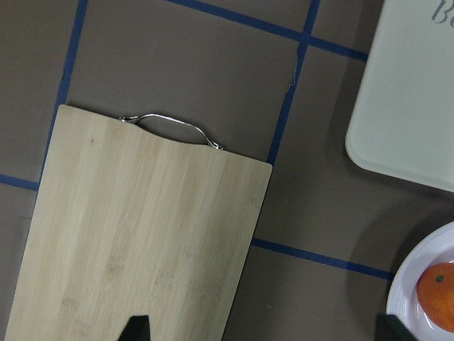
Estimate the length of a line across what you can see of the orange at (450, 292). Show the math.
True span ≈ 7.5 cm
Edge pixels: (450, 263), (450, 331)
Span in the image = 331 − 263 = 68 px
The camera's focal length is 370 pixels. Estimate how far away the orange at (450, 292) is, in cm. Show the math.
Distance = focal length × true span / span in the image = 370 × 7.5 / 68 = 40.8 cm
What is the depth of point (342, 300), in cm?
45.3
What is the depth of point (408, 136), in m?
0.429
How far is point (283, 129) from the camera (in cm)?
42.2
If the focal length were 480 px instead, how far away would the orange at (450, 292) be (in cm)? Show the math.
Distance = focal length × true span / span in the image = 480 × 7.5 / 68 = 52.9 cm
